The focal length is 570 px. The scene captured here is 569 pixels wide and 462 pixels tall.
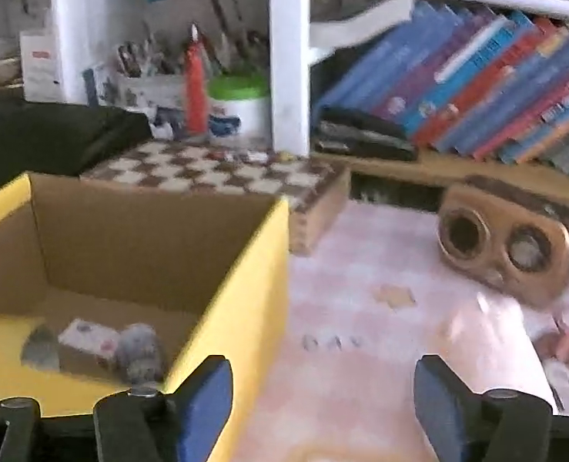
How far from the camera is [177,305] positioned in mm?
478

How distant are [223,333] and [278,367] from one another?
126mm

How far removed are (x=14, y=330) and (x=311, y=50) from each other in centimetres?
47.7

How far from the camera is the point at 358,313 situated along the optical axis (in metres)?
0.480

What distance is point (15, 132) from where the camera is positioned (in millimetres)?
769

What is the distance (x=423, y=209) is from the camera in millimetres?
689

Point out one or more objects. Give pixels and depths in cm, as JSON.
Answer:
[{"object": "wooden two-dial speaker", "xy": [507, 243], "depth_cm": 47.3}, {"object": "pink patterned desk mat", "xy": [365, 336], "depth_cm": 45.2}]

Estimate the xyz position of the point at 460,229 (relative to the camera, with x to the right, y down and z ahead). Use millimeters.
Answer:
(160, -1, 510)

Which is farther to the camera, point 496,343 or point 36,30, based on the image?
point 36,30

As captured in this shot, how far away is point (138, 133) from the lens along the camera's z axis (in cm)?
76.1

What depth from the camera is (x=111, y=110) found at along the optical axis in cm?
77.5

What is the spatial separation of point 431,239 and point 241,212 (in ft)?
0.827

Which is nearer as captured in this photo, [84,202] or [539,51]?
[84,202]

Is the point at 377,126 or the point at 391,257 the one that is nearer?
the point at 391,257

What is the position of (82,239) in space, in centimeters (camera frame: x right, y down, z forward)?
(-17.4, 0.8, 47.3)

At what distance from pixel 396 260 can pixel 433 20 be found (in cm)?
30.1

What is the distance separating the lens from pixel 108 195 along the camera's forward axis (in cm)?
44.5

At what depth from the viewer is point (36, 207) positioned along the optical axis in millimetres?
471
